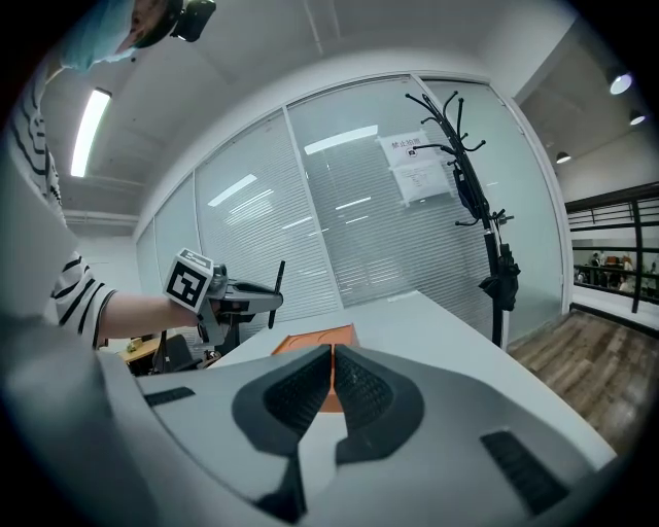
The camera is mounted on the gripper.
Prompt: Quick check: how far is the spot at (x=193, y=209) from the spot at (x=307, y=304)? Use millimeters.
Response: 1431 millimeters.

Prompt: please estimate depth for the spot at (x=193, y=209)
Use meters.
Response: 1.157 meters.

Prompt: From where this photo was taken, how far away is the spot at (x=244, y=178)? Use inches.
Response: 40.5 inches.

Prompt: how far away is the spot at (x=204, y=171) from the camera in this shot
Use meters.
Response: 1.141 meters.

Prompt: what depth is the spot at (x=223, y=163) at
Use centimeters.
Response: 107.7 centimeters.

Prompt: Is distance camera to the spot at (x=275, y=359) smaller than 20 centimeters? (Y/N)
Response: Y.

